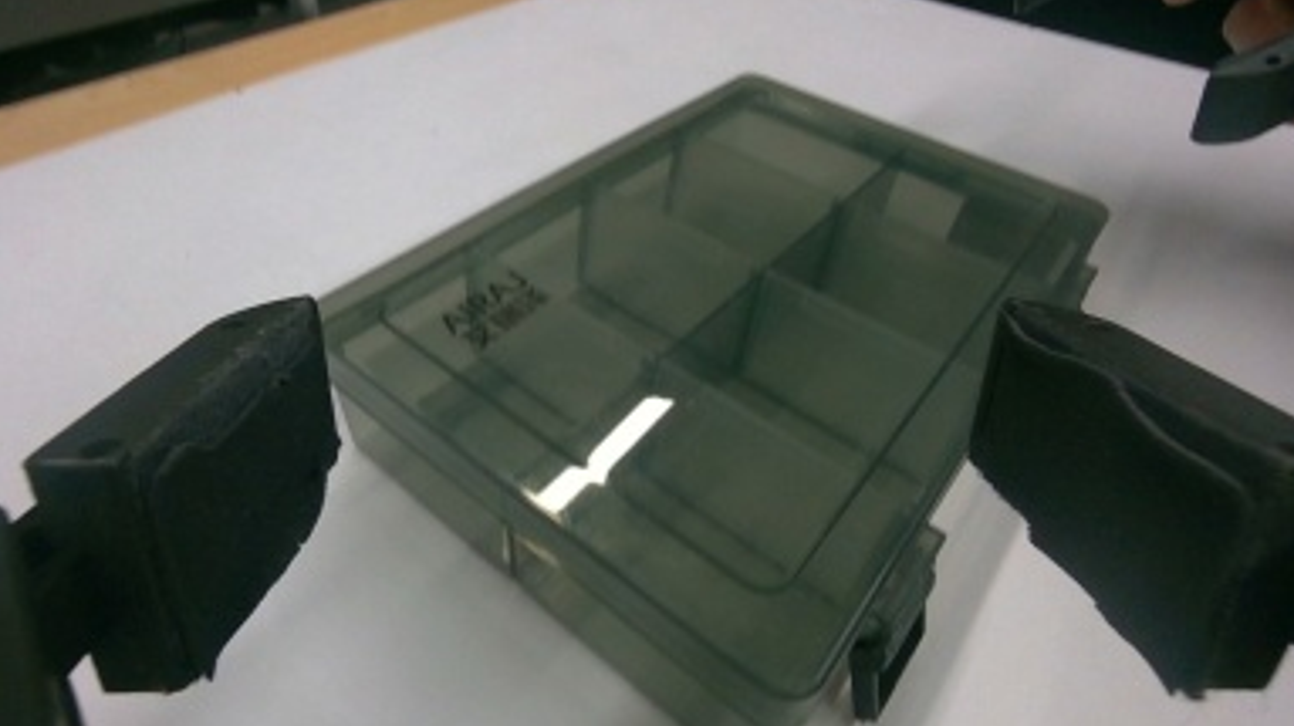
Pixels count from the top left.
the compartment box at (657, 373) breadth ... 132 mm
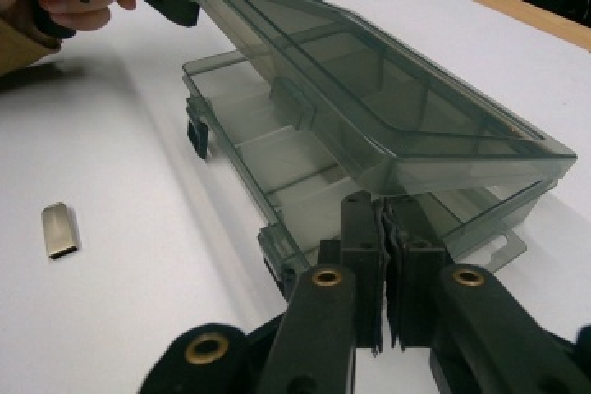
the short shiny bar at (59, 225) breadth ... 15 mm
